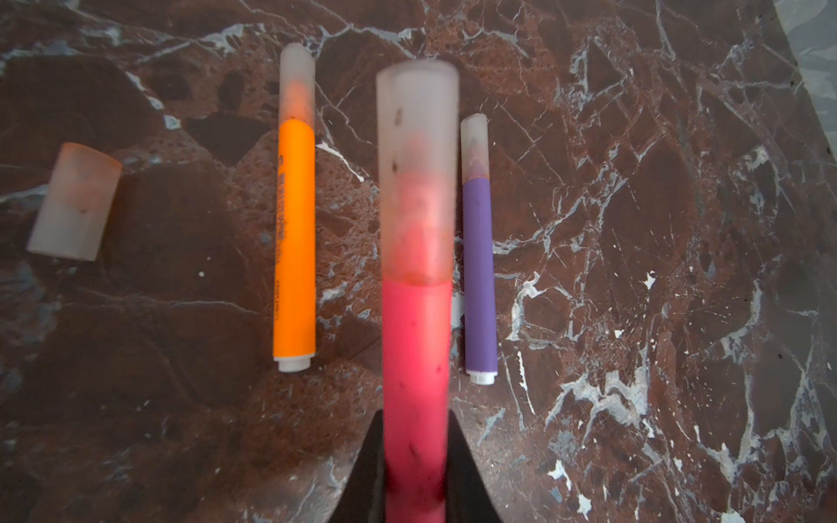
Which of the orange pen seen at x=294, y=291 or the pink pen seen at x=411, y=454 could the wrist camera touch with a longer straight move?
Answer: The orange pen.
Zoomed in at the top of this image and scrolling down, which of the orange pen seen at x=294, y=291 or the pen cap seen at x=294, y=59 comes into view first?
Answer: The pen cap.
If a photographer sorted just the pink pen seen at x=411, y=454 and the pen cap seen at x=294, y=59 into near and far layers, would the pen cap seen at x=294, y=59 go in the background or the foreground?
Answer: The background.
